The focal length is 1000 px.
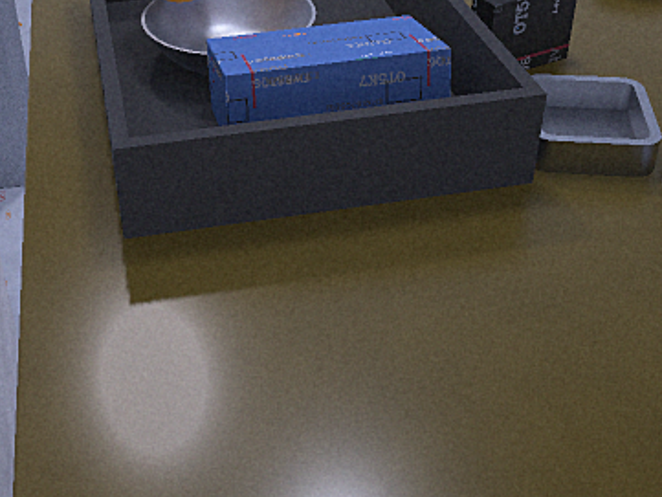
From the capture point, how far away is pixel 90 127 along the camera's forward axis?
799 mm

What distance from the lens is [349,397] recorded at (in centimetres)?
58.0

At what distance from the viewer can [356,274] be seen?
2.178 feet

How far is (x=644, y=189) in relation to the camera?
745 mm

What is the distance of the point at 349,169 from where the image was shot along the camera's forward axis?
0.699m

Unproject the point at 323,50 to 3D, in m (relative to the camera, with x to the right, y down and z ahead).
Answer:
(-0.006, -0.150, 0.750)

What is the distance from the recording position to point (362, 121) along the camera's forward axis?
2.220 feet

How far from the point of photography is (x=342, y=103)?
742 mm

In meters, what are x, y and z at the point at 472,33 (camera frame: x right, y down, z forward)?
(0.109, -0.167, 0.782)

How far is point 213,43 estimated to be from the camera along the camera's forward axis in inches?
30.58

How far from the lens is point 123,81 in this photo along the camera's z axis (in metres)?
0.853
